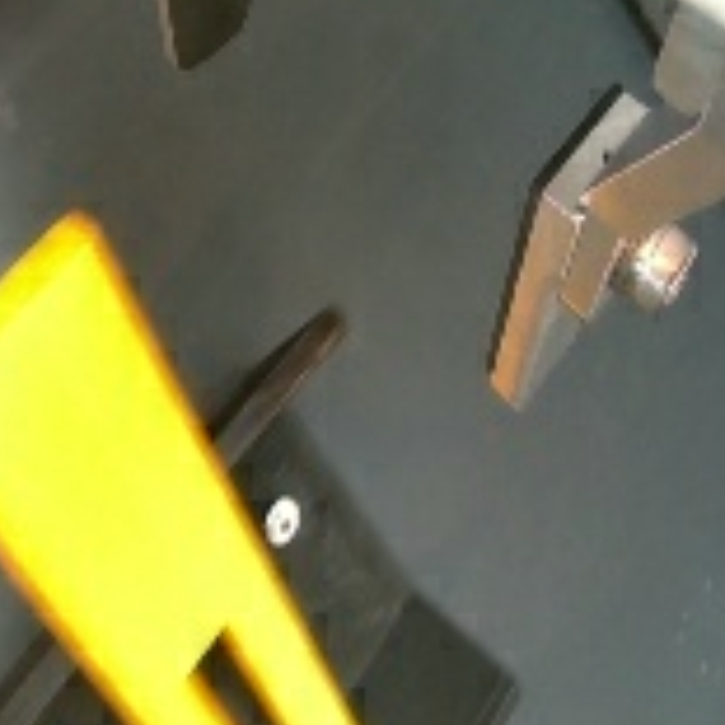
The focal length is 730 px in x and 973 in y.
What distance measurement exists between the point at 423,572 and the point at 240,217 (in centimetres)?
11.1

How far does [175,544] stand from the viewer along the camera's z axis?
0.496ft

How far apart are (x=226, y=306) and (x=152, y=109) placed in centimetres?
5.6

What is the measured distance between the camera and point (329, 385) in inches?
9.85

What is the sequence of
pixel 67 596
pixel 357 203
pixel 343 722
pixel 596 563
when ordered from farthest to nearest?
pixel 596 563, pixel 357 203, pixel 343 722, pixel 67 596

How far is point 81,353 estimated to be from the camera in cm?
12.7

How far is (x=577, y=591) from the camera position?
278mm

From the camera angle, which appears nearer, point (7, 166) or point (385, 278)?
point (7, 166)

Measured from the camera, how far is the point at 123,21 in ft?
0.777

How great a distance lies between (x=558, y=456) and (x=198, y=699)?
6.39 inches

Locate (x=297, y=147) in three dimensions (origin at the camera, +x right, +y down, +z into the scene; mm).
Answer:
(-23, -57, 256)

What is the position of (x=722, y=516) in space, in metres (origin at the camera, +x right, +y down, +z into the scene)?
(0.147, 0.047, 0.309)

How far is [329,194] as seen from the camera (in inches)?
10.18

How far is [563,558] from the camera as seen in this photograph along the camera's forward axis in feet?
0.911

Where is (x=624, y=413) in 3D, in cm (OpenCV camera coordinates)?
(10.3, 1.5, 29.6)

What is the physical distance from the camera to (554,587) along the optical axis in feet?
0.901

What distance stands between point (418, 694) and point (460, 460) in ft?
0.215

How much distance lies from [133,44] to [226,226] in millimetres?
56

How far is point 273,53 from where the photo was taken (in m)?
0.257

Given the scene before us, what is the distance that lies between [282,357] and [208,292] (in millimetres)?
71

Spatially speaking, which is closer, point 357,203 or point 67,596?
point 67,596

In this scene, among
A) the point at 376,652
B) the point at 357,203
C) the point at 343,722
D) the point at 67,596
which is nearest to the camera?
the point at 67,596

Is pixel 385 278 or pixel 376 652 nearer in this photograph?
pixel 376 652
